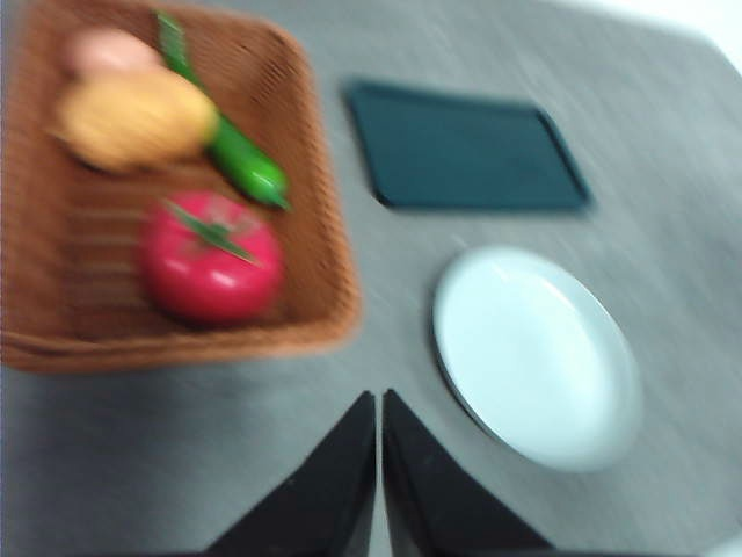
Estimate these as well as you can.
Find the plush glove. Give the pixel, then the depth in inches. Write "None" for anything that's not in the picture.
None
